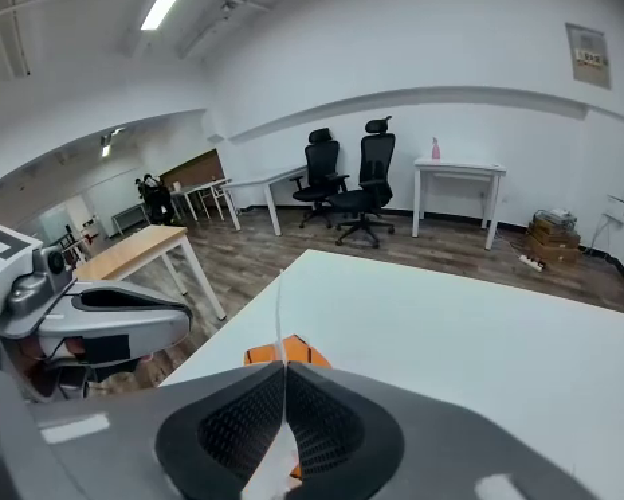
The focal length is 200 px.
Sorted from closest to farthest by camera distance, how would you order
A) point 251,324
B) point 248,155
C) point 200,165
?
point 251,324
point 248,155
point 200,165

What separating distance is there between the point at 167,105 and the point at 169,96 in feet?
0.495

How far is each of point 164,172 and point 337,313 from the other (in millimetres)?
6778

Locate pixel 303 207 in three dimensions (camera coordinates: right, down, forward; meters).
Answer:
(-0.114, -0.628, 2.995)

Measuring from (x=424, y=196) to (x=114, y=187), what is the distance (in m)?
7.683

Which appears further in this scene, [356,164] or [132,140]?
[132,140]

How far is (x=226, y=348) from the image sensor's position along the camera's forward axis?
294mm

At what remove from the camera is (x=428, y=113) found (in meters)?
1.582

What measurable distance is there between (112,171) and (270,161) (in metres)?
5.636

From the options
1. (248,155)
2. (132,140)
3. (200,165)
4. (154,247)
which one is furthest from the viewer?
(132,140)

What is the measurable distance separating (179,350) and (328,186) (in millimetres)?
2128

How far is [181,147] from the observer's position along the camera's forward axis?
3852 mm

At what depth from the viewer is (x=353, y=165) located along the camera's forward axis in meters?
2.275

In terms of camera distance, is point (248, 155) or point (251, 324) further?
point (248, 155)

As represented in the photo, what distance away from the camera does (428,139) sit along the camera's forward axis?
5.593 ft

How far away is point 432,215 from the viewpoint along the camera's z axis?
203.6 cm

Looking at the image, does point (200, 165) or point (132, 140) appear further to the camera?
point (132, 140)

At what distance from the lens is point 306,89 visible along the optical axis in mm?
1980

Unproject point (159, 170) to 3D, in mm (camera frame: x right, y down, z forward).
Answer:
(-4604, -2556, 5077)

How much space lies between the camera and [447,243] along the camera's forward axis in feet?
5.334

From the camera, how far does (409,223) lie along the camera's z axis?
2.041 meters

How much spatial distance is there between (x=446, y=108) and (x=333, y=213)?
1.683m

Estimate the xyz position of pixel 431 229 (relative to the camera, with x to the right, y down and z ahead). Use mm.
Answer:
(1171, -215, 1877)
